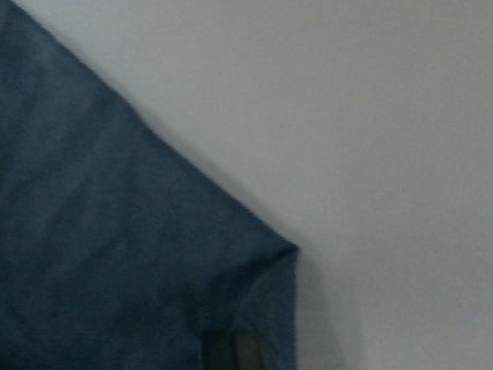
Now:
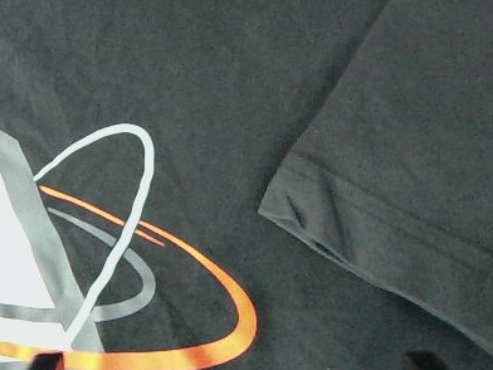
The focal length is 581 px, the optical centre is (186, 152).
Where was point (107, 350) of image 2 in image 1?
out of view
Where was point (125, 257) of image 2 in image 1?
out of view
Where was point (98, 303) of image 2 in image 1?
out of view
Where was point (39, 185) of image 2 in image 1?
out of view
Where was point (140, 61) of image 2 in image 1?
out of view
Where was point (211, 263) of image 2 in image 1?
out of view
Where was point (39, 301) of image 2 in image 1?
out of view
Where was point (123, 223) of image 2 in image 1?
out of view
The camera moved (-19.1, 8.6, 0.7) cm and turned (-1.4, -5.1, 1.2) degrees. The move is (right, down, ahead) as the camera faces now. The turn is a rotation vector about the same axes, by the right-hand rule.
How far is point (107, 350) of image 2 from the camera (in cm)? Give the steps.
Match in image 1: out of view, so can't triangulate
Depth by eye ≈ 21.9 cm
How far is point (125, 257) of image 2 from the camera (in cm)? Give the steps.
Match in image 1: out of view, so can't triangulate
Depth by eye ≈ 22.5 cm
